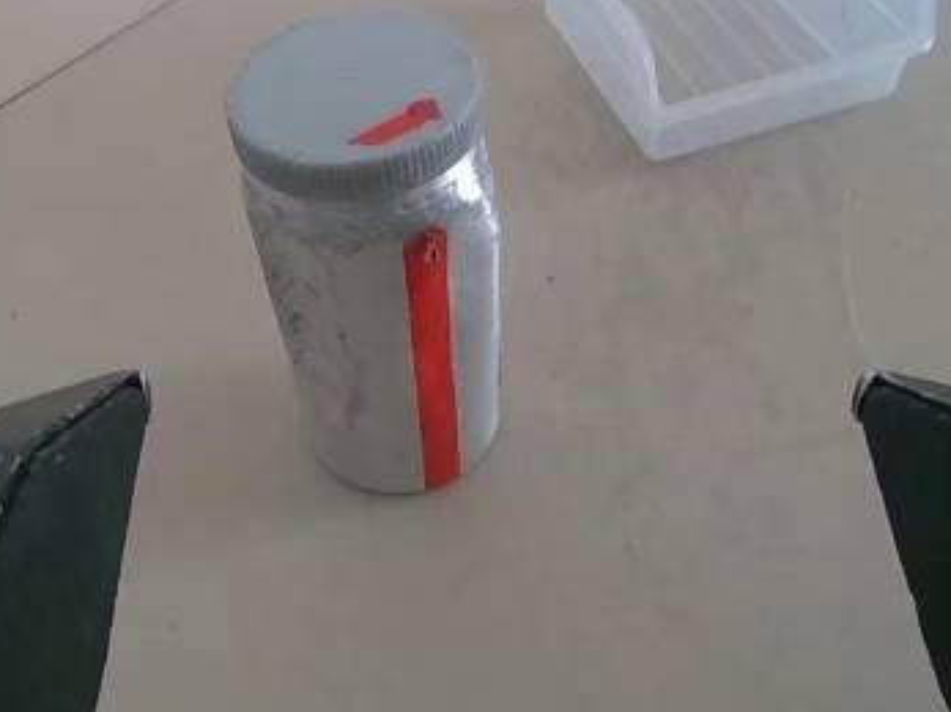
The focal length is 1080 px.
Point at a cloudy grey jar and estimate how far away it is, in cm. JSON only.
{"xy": [357, 116], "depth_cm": 19.5}
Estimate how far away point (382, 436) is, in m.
0.244
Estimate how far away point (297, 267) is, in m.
0.210
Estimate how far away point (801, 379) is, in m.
0.279
